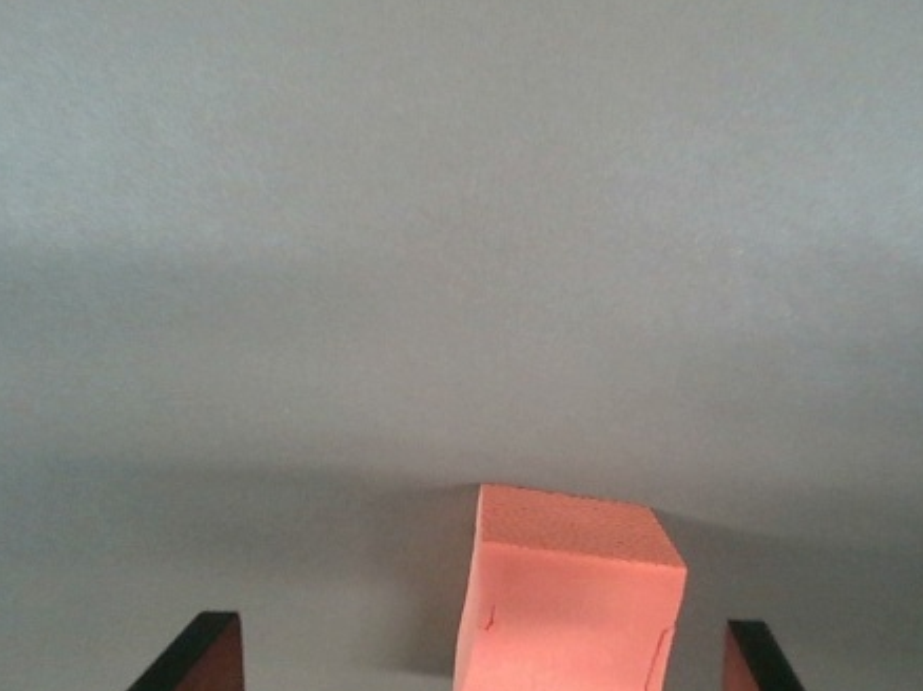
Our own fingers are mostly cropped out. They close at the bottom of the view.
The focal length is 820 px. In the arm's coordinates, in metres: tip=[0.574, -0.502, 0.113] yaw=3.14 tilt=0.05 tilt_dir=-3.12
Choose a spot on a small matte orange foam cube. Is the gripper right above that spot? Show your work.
Small matte orange foam cube: at (565, 628)
Where the gripper would land: (486, 579)
Error right in the picture: about 0.021 m
Error up in the picture: about -0.015 m
Picture right, in the arm's axes = (cos(yaw), sin(yaw)) = (cos(3.14), sin(3.14)) = (-1.000, 0.002)
Picture up, in the arm's axes = (-sin(yaw), cos(yaw)) = (-0.002, -1.000)
Move = error right * picture right + error up * picture up = 0.021 * (-1.000, 0.002) + (-0.015) * (-0.002, -1.000) = (-0.021, 0.015) m
Goal = tip + move = (0.574, -0.502) + (-0.021, 0.015) = (0.553, -0.487) m
Length of the move = sqrt((-0.021)^2 + 0.015^2) = 0.026 m
Lined up (within 0.02 m)? 0.026 >= 0.02, so no
